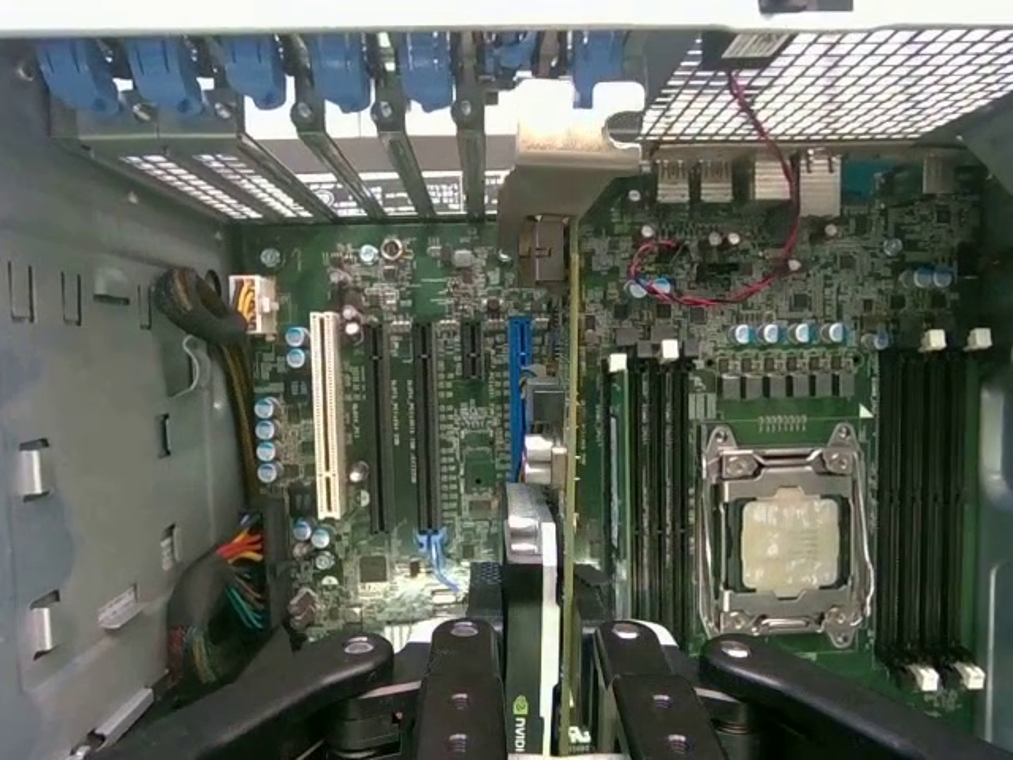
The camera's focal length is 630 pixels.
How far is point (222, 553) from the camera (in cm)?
22.5
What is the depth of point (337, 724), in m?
0.092
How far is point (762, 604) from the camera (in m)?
0.274
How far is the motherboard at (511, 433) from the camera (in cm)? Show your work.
Real span ≈ 31.5 cm
Edge pixels: (257, 426), (973, 446)
Span in pixels = sqrt((973 - 257)^2 + (446 - 426)^2) = 716 px
Distance = focal length * real span / span in pixels = 630 * 31.5 / 716 = 27.7 cm
